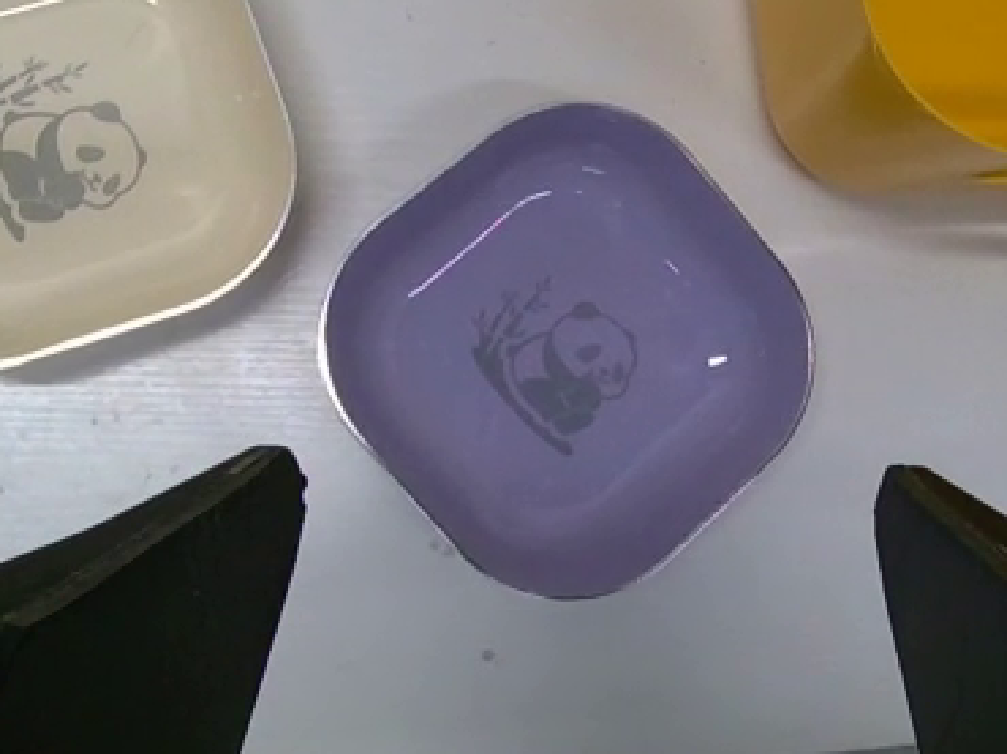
> Which vertical direction in the frame gets the lilac plate at (567, 341) over to the cream plate at (23, 132)?
Up.
> Which side of the image would the cream plate at (23, 132) move toward on its way to the lilac plate at (567, 341), the left or the right?
Right.
> Is the lilac plate at (567, 341) too big across to fit between gripper fingers set to 80mm?
Yep.
